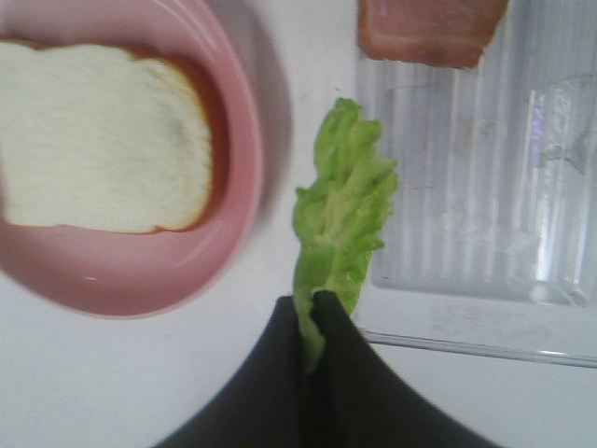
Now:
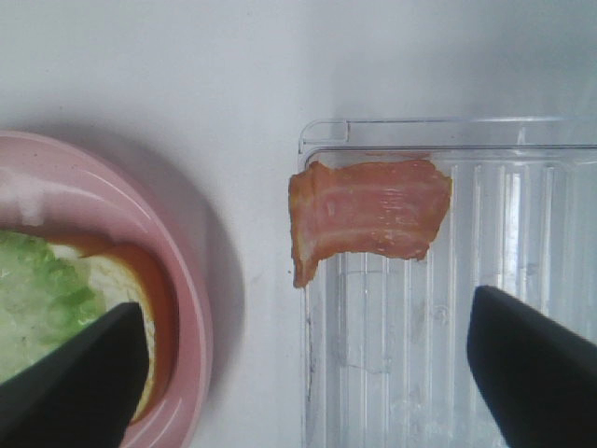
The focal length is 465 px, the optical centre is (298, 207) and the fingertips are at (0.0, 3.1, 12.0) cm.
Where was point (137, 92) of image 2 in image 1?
out of view
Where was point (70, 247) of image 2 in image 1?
[122, 50]
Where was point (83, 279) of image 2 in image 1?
[137, 81]
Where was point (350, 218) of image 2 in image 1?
[401, 25]
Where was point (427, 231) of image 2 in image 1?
[482, 36]
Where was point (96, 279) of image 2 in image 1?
[150, 83]
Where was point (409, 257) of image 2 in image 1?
[461, 64]
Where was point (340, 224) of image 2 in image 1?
[392, 29]
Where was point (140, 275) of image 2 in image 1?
[192, 80]
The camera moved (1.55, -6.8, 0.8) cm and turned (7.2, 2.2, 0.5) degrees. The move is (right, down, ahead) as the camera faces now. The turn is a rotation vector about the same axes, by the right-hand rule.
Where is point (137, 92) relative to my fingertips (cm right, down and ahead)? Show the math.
Same point in image 1: out of view, so can't triangulate
Estimated depth ≈ 25.1 cm
Right of the camera = (x - centre x) × depth / focal length = (137 - 298) × 25.1 / 465 = -8.7 cm
Down from the camera = (y - centre y) × depth / focal length = (92 - 207) × 25.1 / 465 = -6.2 cm
Offset = (right, down, depth) - fingertips = (-8.7, -6.2, 25.1) - (0.0, 3.1, 12.0) = (-8.7, -9.3, 13.1) cm
Between the fingers? no
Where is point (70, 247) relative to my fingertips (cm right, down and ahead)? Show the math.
Same point in image 1: (122, 50)
Lens distortion: small
With the camera's turn undone = (122, 50) rotated by (-7.2, -2.2, -0.5) degrees = (106, 112)
Disparity in y = 112 - 247 = -135 px
Pixels from centre = 112 - 207 = -95 px
Depth = (focal length × move down - pixels from centre × move ahead) / disparity = (465 × (-6.8) - (-95) × 0.8) / (-135) = (-3162 - (-76)) / (-135) = -3086 / (-135) = 22.9 cm
Right of the camera = (x - centre x) × depth / focal length = (70 - 298) × 22.9 / 465 = -11.2 cm
Down from the camera = (y - centre y) × depth / focal length = (247 - 207) × 22.9 / 465 = 2.0 cm
Offset = (right, down, depth) - fingertips = (-11.2, 2.0, 22.9) - (0.0, 3.1, 12.0) = (-11.2, -1.1, 10.9) cm
Between the fingers? no
